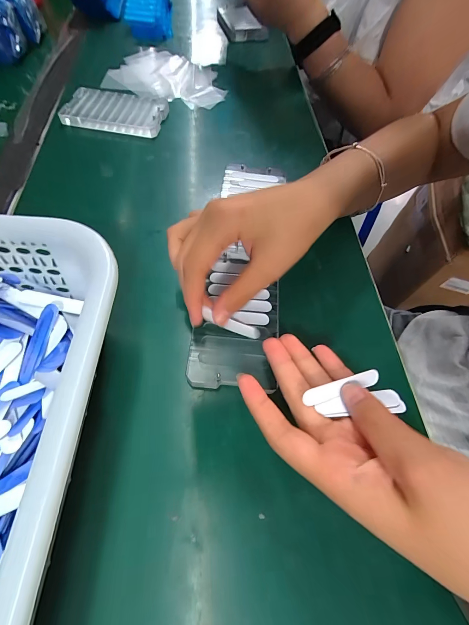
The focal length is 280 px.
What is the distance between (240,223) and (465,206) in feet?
2.199

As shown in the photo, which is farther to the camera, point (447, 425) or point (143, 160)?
point (143, 160)

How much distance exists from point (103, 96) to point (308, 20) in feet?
0.995

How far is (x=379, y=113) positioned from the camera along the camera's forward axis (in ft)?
1.504

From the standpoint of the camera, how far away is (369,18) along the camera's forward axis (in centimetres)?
39.9

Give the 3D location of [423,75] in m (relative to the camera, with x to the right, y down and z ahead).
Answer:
(0.279, -0.351, 0.420)

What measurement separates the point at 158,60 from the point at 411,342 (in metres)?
0.548

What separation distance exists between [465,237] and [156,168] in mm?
677

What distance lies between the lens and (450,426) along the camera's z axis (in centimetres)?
27.9

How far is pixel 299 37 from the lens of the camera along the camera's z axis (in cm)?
40.6

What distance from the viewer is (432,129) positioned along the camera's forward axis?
27.5 centimetres

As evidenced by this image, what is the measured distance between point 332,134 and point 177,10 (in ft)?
1.210

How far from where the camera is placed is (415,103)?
44.8cm

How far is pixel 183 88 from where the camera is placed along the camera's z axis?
0.403 metres

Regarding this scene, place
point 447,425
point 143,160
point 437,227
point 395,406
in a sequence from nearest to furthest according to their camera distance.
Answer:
point 395,406 → point 447,425 → point 143,160 → point 437,227

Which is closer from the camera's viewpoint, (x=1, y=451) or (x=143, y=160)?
(x=1, y=451)

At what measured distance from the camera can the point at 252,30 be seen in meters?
0.483

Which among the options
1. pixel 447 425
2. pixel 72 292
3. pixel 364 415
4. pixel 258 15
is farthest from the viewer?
pixel 258 15

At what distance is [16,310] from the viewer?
0.611 feet

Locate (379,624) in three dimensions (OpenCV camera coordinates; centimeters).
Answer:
(8.0, 17.1, 15.7)

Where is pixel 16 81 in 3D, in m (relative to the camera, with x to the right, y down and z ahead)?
(-0.337, -0.356, 0.422)

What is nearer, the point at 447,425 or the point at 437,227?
the point at 447,425

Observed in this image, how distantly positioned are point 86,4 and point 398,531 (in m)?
0.792
